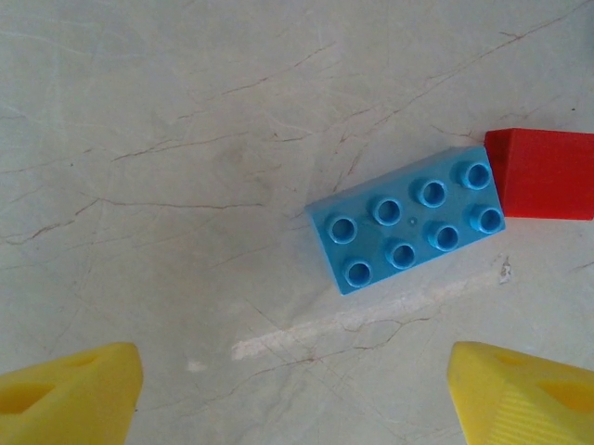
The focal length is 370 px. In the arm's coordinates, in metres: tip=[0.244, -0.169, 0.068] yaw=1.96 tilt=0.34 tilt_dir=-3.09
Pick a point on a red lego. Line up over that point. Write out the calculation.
Red lego: at (543, 169)
Where the gripper would land: (278, 296)
Error right in the image ≈ 0.094 m
Error up in the image ≈ 0.048 m
Image right, in the arm's axes = (cos(yaw), sin(yaw)) = (cos(1.96), sin(1.96)) = (-0.379, 0.925)
Image up, in the arm's axes = (-sin(yaw), cos(yaw)) = (-0.925, -0.379)
Move = error right × image right + error up × image up = 0.094 × (-0.379, 0.925) + 0.048 × (-0.925, -0.379) = (-0.080, 0.069) m
Goal = tip + move = (0.244, -0.169) + (-0.080, 0.069) = (0.164, -0.100) m
Distance to move = √((-0.080)² + 0.069²) = 0.106 m
Lined up already (within 0.02 m)? 0.106 ≥ 0.02, so no
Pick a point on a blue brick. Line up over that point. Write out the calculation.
Blue brick: at (401, 220)
Where the gripper would land: (278, 296)
Error right in the image ≈ 0.040 m
Error up in the image ≈ 0.031 m
Image right, in the arm's axes = (cos(yaw), sin(yaw)) = (cos(1.96), sin(1.96)) = (-0.379, 0.925)
Image up, in the arm's axes = (-sin(yaw), cos(yaw)) = (-0.925, -0.379)
Move = error right × image right + error up × image up = 0.040 × (-0.379, 0.925) + 0.031 × (-0.925, -0.379) = (-0.044, 0.025) m
Goal = tip + move = (0.244, -0.169) + (-0.044, 0.025) = (0.200, -0.144) m
Distance to move = √((-0.044)² + 0.025²) = 0.051 m
Lined up already (within 0.02 m)? 0.051 ≥ 0.02, so no
